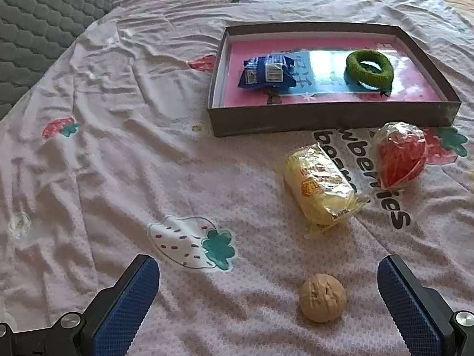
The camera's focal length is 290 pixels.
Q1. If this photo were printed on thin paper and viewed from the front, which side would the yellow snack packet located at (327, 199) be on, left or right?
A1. Right.

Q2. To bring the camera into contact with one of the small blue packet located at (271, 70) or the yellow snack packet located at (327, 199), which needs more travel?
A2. The small blue packet.

